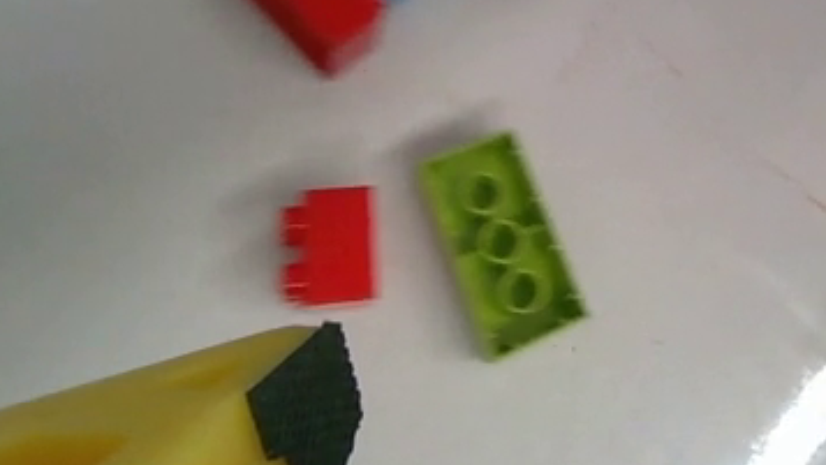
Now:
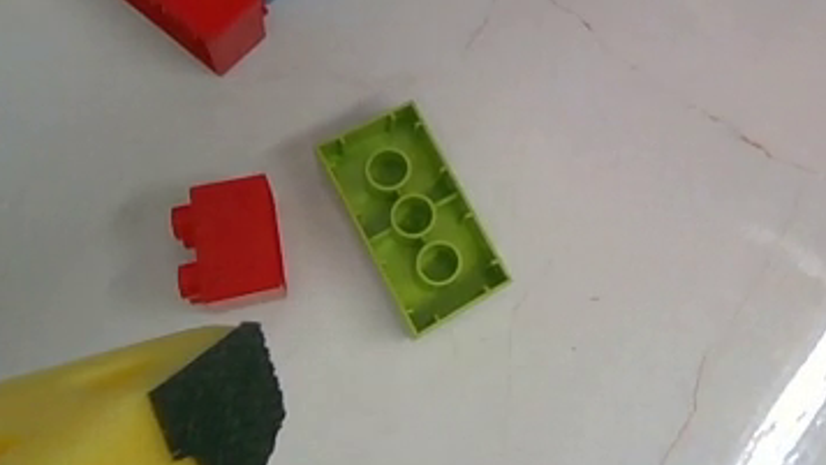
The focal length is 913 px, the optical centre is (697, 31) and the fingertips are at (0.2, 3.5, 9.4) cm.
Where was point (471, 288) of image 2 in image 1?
[547, 318]
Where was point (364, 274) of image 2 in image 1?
[449, 291]
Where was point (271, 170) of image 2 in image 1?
[377, 181]
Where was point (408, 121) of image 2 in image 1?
[504, 148]
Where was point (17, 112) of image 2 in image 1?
[140, 94]
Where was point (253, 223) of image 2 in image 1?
[356, 231]
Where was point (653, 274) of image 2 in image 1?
[715, 324]
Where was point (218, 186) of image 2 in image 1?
[329, 192]
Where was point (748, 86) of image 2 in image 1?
[820, 148]
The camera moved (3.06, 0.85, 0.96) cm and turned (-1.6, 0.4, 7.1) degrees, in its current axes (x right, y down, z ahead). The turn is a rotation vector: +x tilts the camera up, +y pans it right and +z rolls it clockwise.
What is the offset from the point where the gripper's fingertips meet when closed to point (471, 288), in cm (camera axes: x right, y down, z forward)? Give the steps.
In image 1: (547, 318)
Lens distortion: small
With the camera's turn undone = (547, 318) rotated by (1.6, -0.4, -7.1) degrees = (577, 307)
Parallax in x = 577 - 471 = 106 px
Pixels from centre = 577 - 697 = -120 px
Depth = (focal length * move right - pixels from centre * move ahead) / parallax = (913 * 3.06 - (-120) * 0.96) / 106 = (2793.78 - (-115.2)) / 106 = 2908.98 / 106 = 27.4 cm
Right of the camera = (x - centre x) * depth / focal length = (471 - 697) * 27.4 / 913 = -6.8 cm
Down from the camera = (y - centre y) * depth / focal length = (288 - 31) * 27.4 / 913 = 7.7 cm
Offset = (right, down, depth) - fingertips = (-6.8, 7.7, 27.4) - (0.2, 3.5, 9.4) = (-7.0, 4.2, 18.0) cm
Would the fingertips close on that exact spot? no
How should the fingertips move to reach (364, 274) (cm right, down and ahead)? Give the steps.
In image 1: (449, 291)
Lens distortion: small
With the camera's turn undone = (449, 291) rotated by (1.6, -0.4, -7.1) degrees = (476, 293)
Parallax in x = 476 - 364 = 112 px
Pixels from centre = 476 - 697 = -221 px
Depth = (focal length * move right - pixels from centre * move ahead) / parallax = (913 * 3.06 - (-221) * 0.96) / 112 = (2793.78 - (-212.16)) / 112 = 3005.94 / 112 = 26.8 cm
Right of the camera = (x - centre x) * depth / focal length = (364 - 697) * 26.8 / 913 = -9.8 cm
Down from the camera = (y - centre y) * depth / focal length = (274 - 31) * 26.8 / 913 = 7.1 cm
Offset = (right, down, depth) - fingertips = (-9.8, 7.1, 26.8) - (0.2, 3.5, 9.4) = (-10.0, 3.6, 17.4) cm
Would the fingertips close on that exact spot? no
